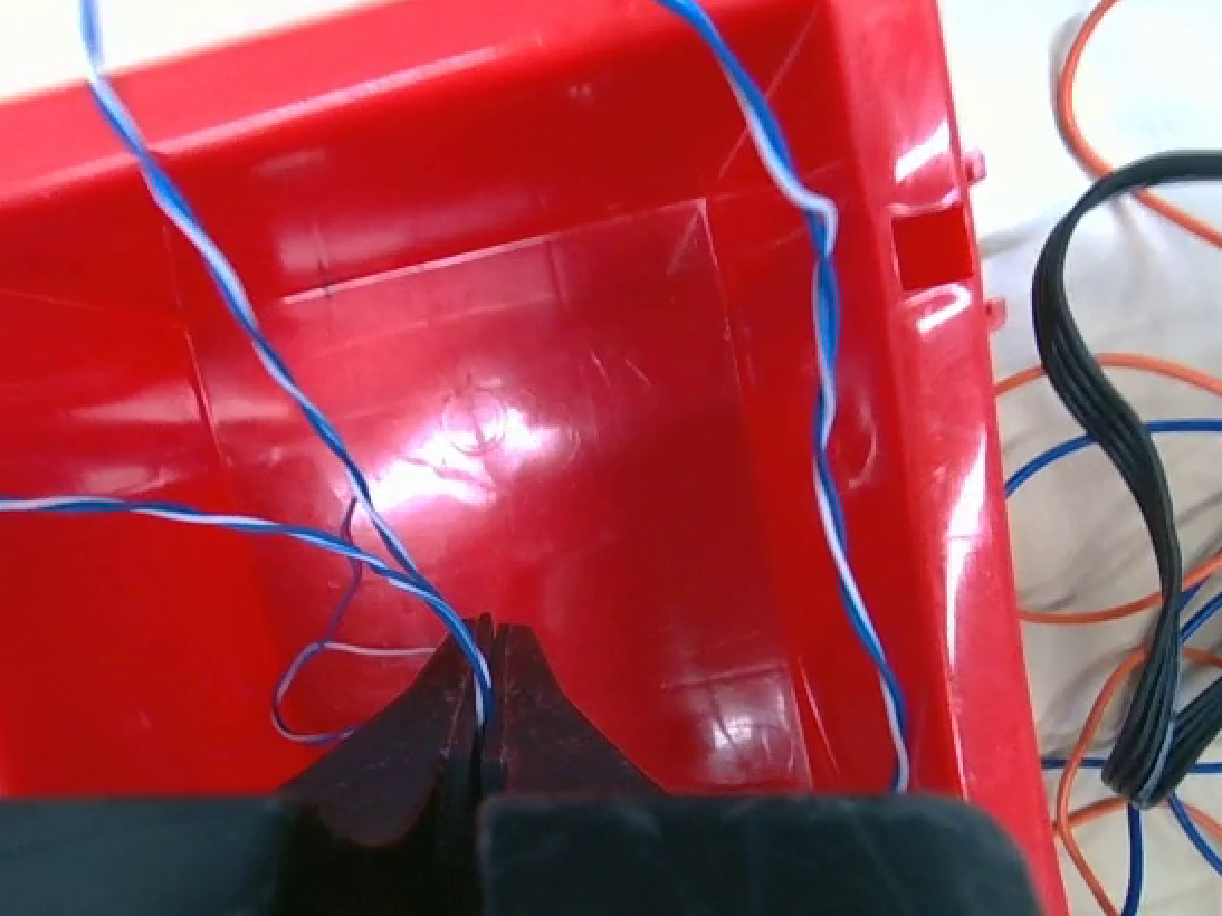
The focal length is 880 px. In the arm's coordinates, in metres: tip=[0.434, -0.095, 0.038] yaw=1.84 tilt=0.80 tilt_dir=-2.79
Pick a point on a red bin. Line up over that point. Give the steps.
Red bin: pixel (99, 242)
Where the gripper would land: (506, 619)
Error right in the picture ≈ -0.041 m
Error up in the picture ≈ 0.056 m
Picture right, in the arm's axes = (cos(yaw), sin(yaw)) = (cos(1.84), sin(1.84)) = (-0.266, 0.964)
Picture up, in the arm's axes = (-sin(yaw), cos(yaw)) = (-0.964, -0.266)
Move = error right · picture right + error up · picture up = -0.041 · (-0.266, 0.964) + 0.056 · (-0.964, -0.266) = (-0.043, -0.054) m
Goal = tip + move = (0.434, -0.095) + (-0.043, -0.054) = (0.391, -0.149) m
Length of the move = √((-0.043)² + (-0.054)²) = 0.069 m
Lined up before moving (within 0.02 m)? 0.069 ≥ 0.02, so no
